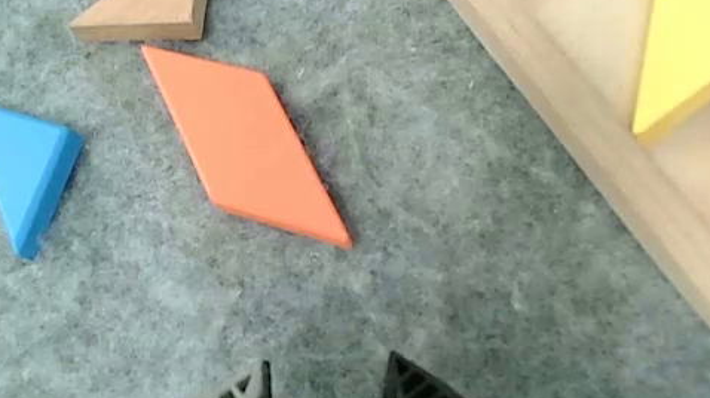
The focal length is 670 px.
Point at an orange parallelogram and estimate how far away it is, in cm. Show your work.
Position in the image: (242, 141)
Edges: (198, 172), (291, 123)
Size in pixels = √((291 - 198)² + (172 - 123)²) = 105 px
Real size ≈ 2.7 cm
Depth = focal length · real size / size in pixels = 670 · 2.7 / 105 = 17.2 cm
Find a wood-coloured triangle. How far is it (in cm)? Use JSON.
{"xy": [155, 2], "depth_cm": 18.2}
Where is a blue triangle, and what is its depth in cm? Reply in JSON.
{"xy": [18, 165], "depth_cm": 17.7}
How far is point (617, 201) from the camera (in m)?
0.156
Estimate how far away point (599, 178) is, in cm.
15.7
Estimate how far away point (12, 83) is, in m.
0.187
